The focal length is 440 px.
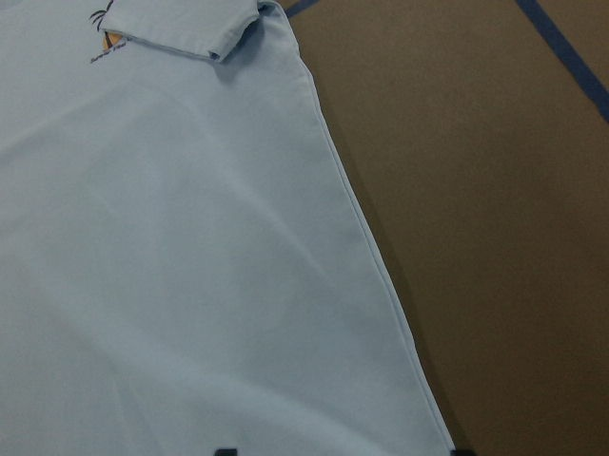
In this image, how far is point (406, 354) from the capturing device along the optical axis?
0.239 metres

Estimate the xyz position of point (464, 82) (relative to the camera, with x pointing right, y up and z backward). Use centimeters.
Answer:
(10.0, 9.1, -27.7)

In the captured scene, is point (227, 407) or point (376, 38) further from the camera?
point (376, 38)

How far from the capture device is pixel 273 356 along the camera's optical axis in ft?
0.868

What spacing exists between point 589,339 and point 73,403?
31.9 centimetres

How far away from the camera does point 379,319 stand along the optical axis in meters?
0.250

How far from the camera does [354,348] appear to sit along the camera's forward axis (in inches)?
9.85

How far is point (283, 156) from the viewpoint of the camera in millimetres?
305

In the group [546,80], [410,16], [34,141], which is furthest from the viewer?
[34,141]

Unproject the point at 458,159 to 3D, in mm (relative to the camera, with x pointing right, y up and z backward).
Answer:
(91, 40, -264)

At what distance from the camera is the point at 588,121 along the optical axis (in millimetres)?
244

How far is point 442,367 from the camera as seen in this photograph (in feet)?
0.766

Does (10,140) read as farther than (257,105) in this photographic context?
Yes

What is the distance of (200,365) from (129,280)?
87 millimetres

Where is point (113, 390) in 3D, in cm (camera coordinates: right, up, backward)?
(-12.9, -11.1, -29.6)

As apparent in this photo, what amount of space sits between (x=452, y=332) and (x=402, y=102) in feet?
0.489

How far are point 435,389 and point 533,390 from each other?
0.153 feet

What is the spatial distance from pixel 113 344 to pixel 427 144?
250mm

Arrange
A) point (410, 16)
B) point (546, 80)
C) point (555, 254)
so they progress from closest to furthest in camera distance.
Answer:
point (555, 254)
point (546, 80)
point (410, 16)

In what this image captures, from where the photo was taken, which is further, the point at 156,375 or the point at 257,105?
the point at 257,105

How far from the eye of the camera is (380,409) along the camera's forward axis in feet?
0.773

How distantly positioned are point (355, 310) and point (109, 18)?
1.199 ft

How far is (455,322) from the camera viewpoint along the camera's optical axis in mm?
238
